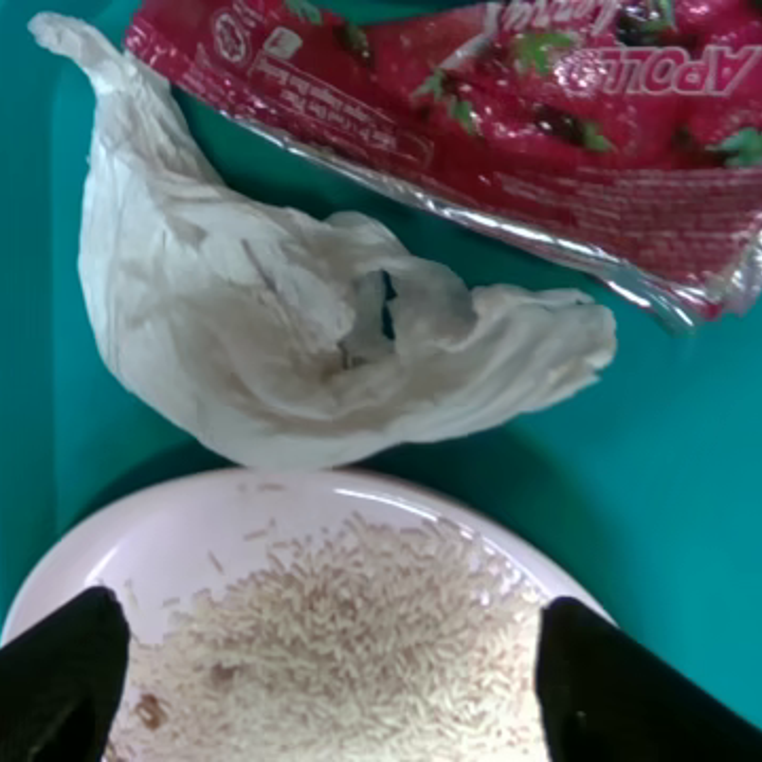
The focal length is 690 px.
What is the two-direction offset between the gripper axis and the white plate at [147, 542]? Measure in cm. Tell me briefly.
Move the gripper 5cm left and 5cm down.
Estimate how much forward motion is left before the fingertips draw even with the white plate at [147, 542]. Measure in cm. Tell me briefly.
Roughly 8cm.
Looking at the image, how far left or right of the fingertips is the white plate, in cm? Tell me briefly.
Estimate: 5cm left.
